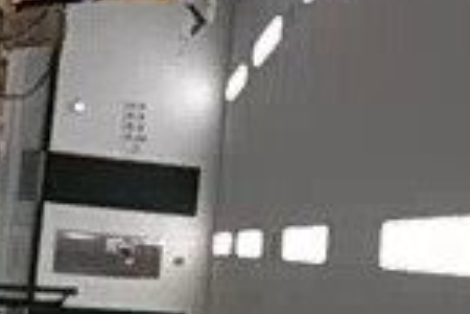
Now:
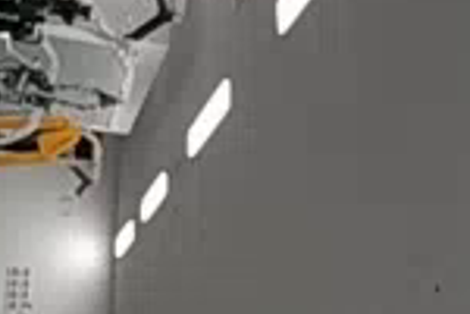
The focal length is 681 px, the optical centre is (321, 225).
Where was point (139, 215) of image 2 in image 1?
[251, 58]
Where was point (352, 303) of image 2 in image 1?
[455, 171]
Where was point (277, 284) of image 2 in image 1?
[381, 143]
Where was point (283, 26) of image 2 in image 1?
out of view
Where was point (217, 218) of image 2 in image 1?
[328, 69]
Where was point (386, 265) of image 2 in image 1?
out of view
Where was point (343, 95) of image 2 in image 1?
out of view
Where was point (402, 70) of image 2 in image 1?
out of view
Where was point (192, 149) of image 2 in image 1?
out of view
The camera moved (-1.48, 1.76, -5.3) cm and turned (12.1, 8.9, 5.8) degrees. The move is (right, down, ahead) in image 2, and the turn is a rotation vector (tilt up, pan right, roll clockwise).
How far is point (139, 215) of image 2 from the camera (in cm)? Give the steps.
Same point in image 1: (251, 58)
Lens distortion: small
Without the rotation = (251, 58) rotated by (-12.1, -8.9, -5.8) degrees = (135, 216)
Disparity in x = 135 - 139 = -4 px, too small to triangulate
Estimated depth ≈ 797.9 cm
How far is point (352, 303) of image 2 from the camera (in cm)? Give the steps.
Same point in image 1: (455, 171)
Lens distortion: small
Without the rotation = (455, 171) rotated by (-12.1, -8.9, -5.8) degrees = (349, 307)
Disparity in y = 307 - 303 = 4 px, too small to triangulate
Estimated depth ≈ 331.2 cm
